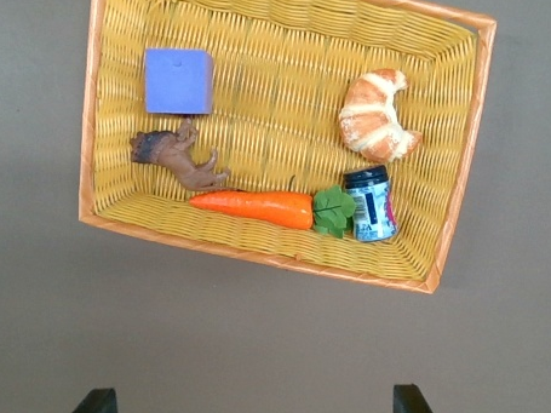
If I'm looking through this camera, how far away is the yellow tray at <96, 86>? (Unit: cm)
47.4

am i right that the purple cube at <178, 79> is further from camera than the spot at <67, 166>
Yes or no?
No

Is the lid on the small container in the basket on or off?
The container's dark lid is on.

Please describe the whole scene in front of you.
A yellow woven basket with an orange-brown rim sits on a plain grey surface. Inside it are a purple block, a brown animal figurine, a carrot with a green leafy top, a croissant and a small blue container with a dark lid. The tips of my gripper show at the bottom edge of the view.

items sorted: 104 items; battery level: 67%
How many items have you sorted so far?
I have sorted 104 items so far.

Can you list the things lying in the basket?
Purple block, brown animal figure, carrot, croissant, small lidded container

